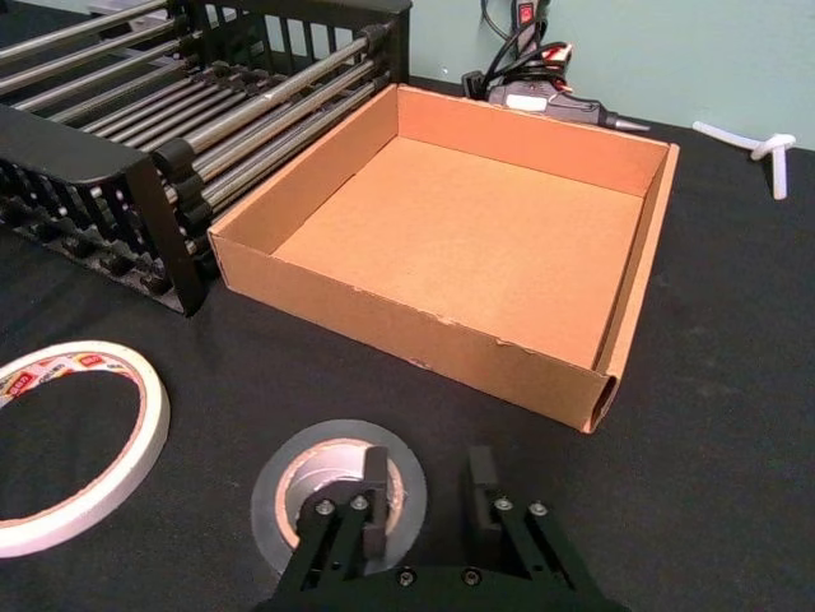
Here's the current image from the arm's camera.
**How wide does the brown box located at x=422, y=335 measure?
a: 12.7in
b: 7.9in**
b

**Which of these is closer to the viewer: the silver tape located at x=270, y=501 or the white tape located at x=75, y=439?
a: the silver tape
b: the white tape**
a

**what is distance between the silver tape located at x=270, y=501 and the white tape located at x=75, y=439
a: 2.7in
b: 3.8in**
b

